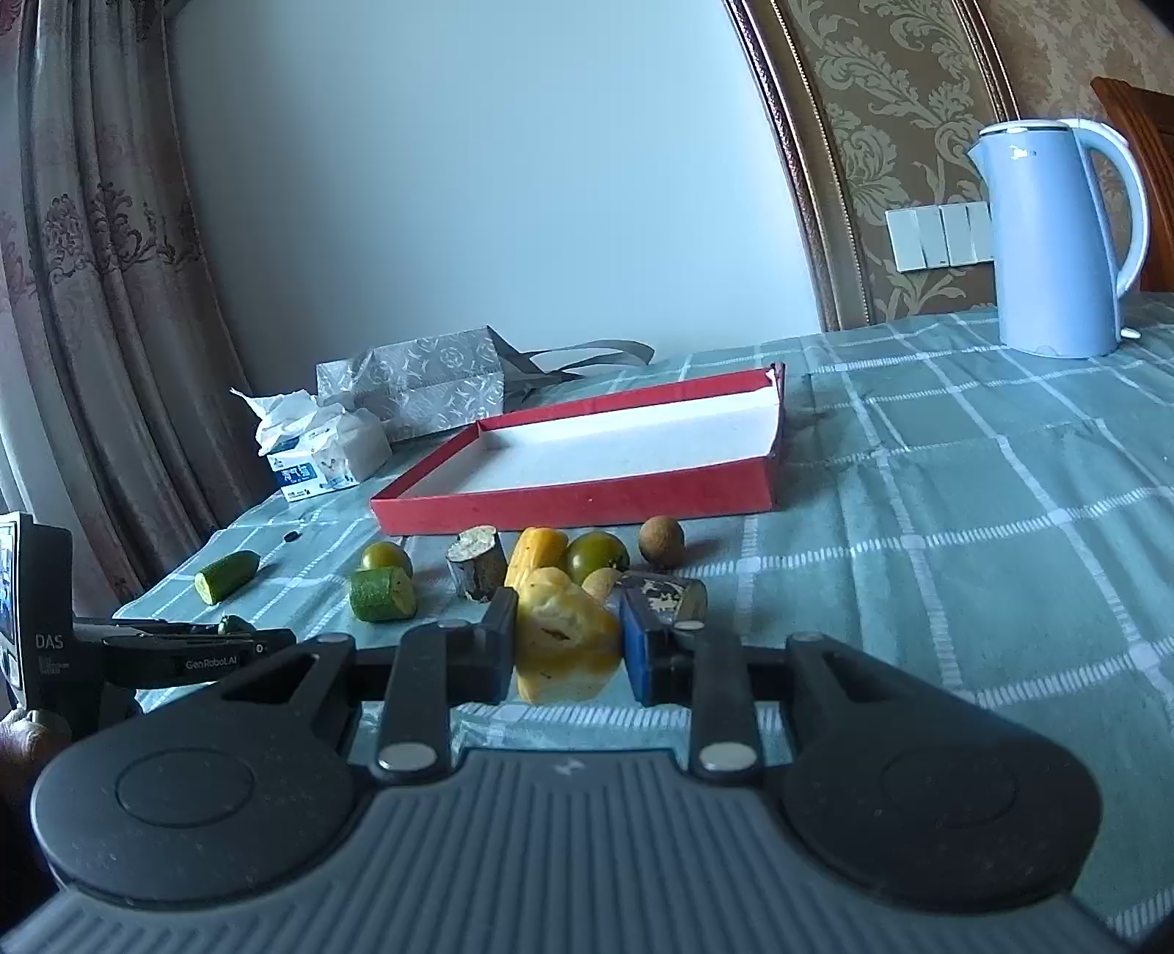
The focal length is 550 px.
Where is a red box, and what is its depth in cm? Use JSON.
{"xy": [588, 455], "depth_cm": 47.7}
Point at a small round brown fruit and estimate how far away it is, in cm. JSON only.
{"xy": [662, 538], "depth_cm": 28.3}
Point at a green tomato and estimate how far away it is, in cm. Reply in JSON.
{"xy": [593, 551], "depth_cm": 27.5}
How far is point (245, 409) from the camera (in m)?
1.177
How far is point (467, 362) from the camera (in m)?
0.675
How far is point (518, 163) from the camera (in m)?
0.823
